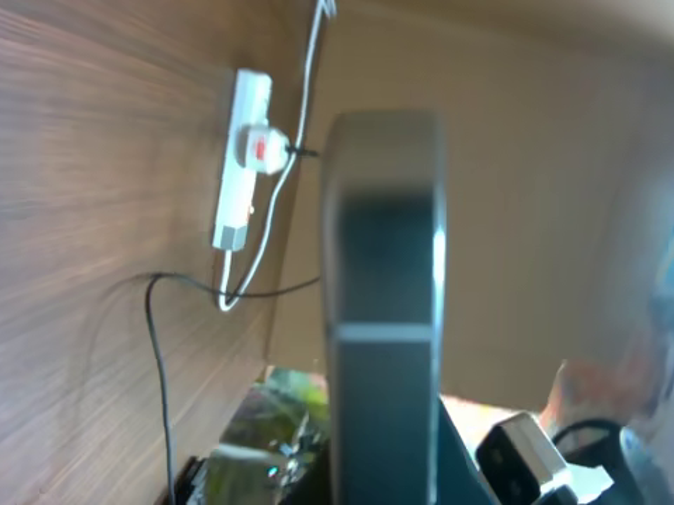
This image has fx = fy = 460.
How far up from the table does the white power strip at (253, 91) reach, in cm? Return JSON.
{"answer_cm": 2.4}
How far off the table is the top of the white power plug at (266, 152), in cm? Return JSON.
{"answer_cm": 5.8}
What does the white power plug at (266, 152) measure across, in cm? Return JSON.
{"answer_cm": 4.6}
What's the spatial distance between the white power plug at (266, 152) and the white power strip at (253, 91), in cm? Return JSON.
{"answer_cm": 6.7}
